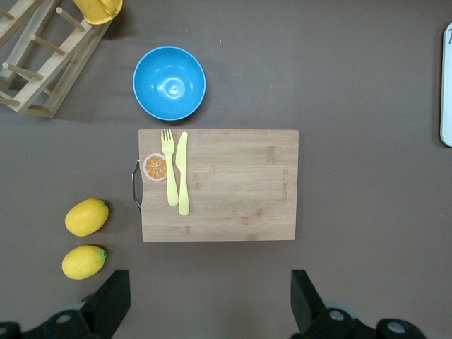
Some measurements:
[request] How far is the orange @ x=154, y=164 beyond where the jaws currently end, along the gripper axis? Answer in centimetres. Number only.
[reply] 39.6
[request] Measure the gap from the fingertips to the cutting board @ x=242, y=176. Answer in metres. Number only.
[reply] 0.412
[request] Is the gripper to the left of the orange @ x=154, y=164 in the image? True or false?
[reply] false
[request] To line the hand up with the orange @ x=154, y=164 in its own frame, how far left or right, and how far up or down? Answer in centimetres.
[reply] left: 14.1 and up: 4.5
